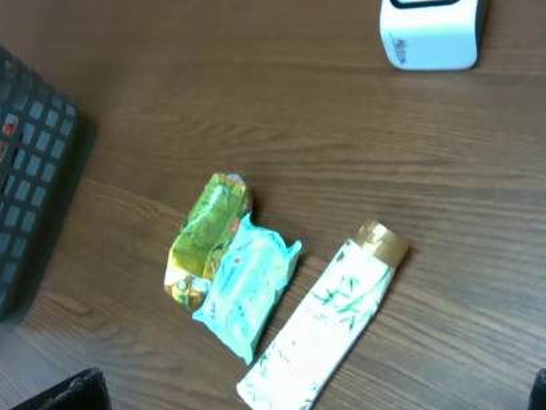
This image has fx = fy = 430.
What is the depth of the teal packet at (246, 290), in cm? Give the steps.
Physical size ~ 12.2 cm
Edges: (221, 340), (276, 233)
Size in the image = sqrt((276 - 221)**2 + (340 - 233)**2) = 120 px
Distance from the camera = focal length * physical size / size in the image = 430 * 12.2 / 120 = 43.7 cm
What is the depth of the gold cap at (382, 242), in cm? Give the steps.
Physical size ~ 4.2 cm
Edges: (361, 229), (403, 256)
Size in the image = sqrt((403 - 361)**2 + (256 - 229)**2) = 50 px
Distance from the camera = focal length * physical size / size in the image = 430 * 4.2 / 50 = 36.1 cm
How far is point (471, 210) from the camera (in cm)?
37.9
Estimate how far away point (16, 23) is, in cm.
94.2
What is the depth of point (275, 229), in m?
0.47
